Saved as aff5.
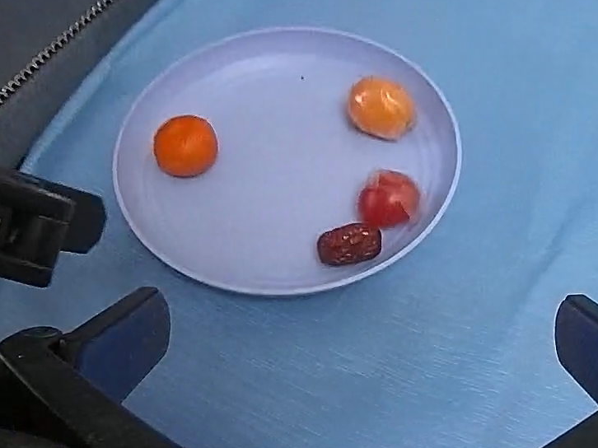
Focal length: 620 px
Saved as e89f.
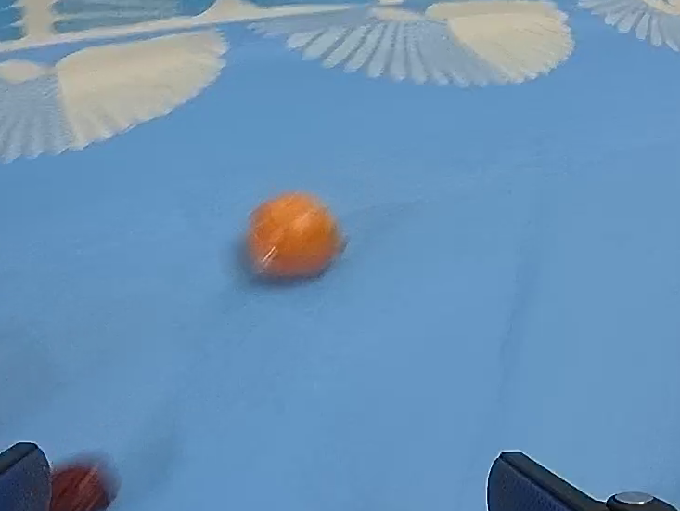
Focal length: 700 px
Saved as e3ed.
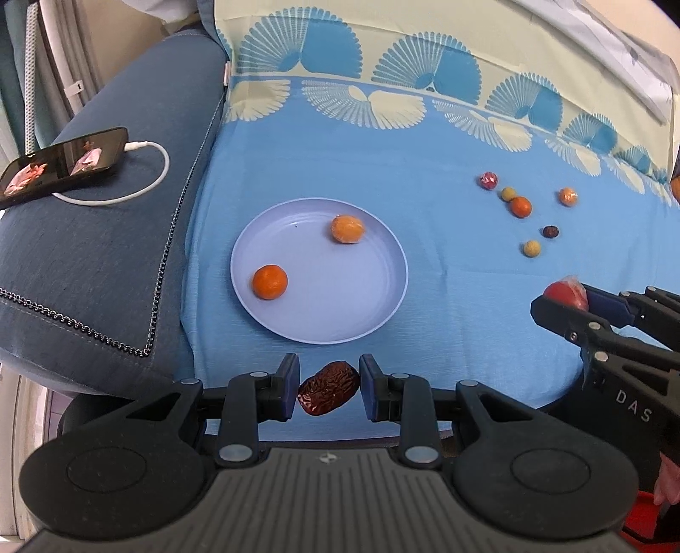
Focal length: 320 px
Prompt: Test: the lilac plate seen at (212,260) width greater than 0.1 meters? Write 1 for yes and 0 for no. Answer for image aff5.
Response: 1

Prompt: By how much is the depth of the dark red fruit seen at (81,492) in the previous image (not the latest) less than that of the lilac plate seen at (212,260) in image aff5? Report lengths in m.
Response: 0.100 meters

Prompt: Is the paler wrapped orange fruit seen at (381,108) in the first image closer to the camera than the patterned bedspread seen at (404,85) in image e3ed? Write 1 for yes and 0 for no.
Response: 1

